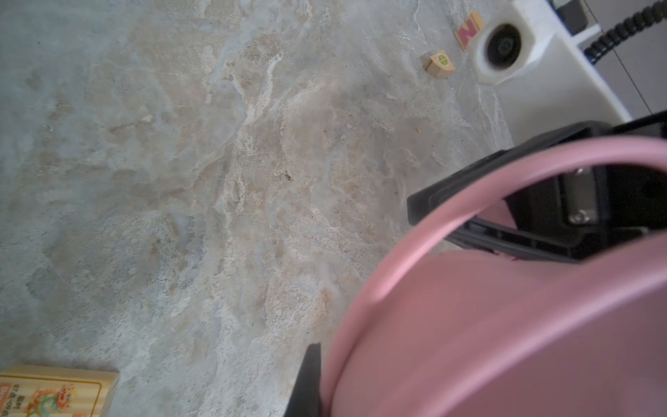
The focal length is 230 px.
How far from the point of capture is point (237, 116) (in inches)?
9.00

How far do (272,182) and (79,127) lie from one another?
0.157 meters

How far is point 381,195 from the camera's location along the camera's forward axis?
0.860 ft

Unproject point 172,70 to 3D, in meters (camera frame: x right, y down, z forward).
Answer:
(-0.140, -0.133, 0.218)

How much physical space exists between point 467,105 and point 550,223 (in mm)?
278

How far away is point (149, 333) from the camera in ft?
0.589

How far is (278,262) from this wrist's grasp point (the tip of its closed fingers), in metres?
0.130

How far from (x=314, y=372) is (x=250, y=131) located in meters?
0.211

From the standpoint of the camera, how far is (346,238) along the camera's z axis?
0.240 m

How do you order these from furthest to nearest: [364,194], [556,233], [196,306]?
[364,194] > [196,306] > [556,233]

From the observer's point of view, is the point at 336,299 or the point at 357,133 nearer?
the point at 336,299

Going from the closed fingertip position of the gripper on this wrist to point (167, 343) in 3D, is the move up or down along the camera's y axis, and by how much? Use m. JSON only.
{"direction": "down", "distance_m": 0.038}

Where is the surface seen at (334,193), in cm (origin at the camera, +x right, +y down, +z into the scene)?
(1.2, -2.7, 24.5)

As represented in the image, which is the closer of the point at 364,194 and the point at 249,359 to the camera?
the point at 249,359

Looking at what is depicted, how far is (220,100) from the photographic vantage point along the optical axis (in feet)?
0.744

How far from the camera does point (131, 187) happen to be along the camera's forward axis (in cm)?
19.2

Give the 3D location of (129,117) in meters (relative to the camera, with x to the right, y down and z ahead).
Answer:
(-0.166, -0.084, 0.201)

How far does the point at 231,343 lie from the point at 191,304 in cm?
4.4

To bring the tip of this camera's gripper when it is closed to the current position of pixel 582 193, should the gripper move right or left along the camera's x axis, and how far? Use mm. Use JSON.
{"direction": "right", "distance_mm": 123}

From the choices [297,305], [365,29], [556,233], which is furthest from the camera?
[365,29]

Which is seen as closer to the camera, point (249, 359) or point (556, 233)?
point (556, 233)

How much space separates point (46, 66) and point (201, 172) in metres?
0.140

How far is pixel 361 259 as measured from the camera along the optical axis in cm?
24.2

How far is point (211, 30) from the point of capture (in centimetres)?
23.6

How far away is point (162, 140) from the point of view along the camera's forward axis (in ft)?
0.674

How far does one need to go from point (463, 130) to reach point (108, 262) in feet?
1.346

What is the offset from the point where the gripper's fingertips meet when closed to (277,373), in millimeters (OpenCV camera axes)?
(-38, 71, 106)
